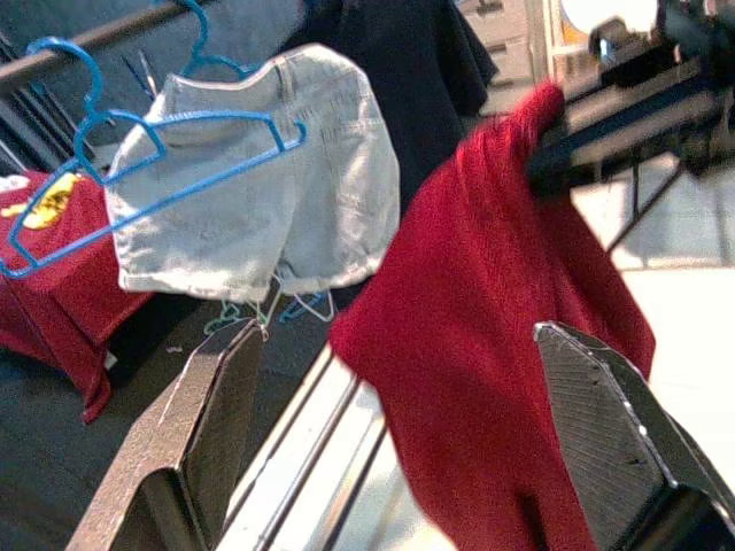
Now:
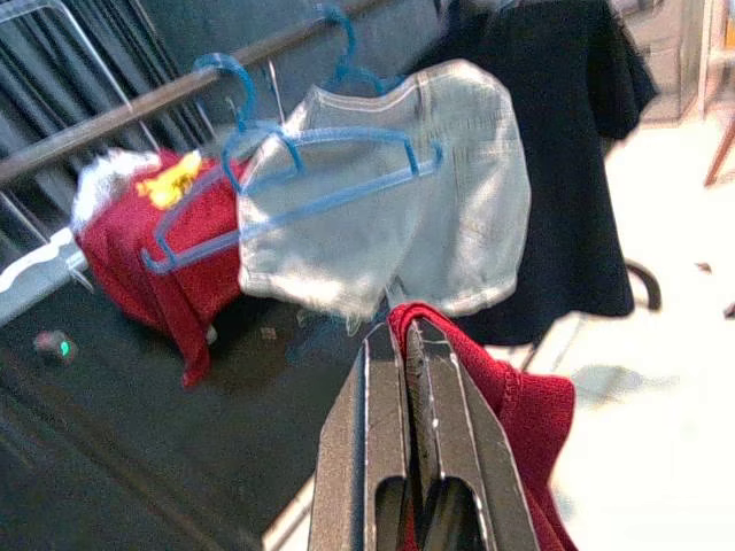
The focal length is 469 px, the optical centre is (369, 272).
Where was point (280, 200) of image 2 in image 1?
[150, 190]
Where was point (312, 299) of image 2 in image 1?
[200, 290]
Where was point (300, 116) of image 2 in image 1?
[159, 103]
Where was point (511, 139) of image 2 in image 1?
[373, 117]
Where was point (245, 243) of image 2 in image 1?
[119, 243]
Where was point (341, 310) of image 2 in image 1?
[232, 299]
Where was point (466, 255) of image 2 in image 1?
[348, 230]
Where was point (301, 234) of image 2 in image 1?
[179, 226]
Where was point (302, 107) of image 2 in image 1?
[161, 95]
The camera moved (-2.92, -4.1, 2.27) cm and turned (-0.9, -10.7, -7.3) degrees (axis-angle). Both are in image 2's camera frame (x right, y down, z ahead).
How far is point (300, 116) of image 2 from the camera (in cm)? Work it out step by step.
Same point in image 1: (159, 103)
Lens distortion: small
Without the rotation = (159, 103) rotated by (0.9, 10.7, 7.3) degrees = (278, 86)
Disparity in y = 86 − 116 = -30 px
Pixels from centre = 86 − 272 = -186 px
Depth = (focal length × move down − pixels from centre × move ahead) ÷ disparity = (469 × (-4.1) − (-186) × 2.27) ÷ (-30) = (-1922.9 − (-422.22)) ÷ (-30) = -1500.68 ÷ (-30) = 50.0 cm
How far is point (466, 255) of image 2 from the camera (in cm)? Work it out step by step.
Same point in image 1: (348, 230)
Lens distortion: small
Without the rotation = (348, 230) rotated by (0.9, 10.7, 7.3) degrees = (442, 225)
Disparity in y = 225 − 255 = -30 px
Pixels from centre = 225 − 272 = -47 px
Depth = (focal length × move down − pixels from centre × move ahead) ÷ disparity = (469 × (-4.1) − (-47) × 2.27) ÷ (-30) = (-1922.9 − (-106.69)) ÷ (-30) = -1816.21 ÷ (-30) = 60.5 cm
